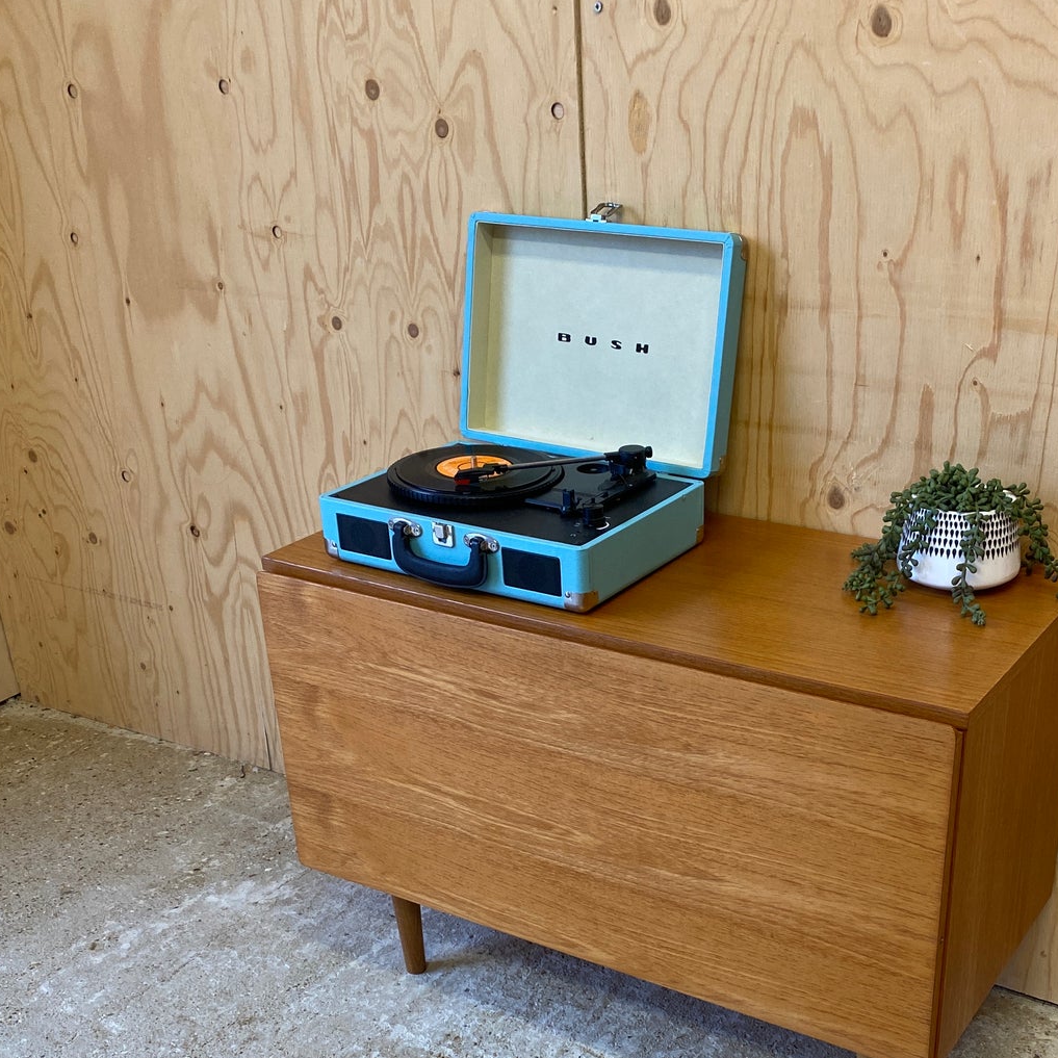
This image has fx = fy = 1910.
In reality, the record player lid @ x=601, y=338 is 0.35 m wide.
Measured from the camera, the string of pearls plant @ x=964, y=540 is 2.21 m away.
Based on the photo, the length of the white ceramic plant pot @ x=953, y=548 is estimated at 0.14 m.
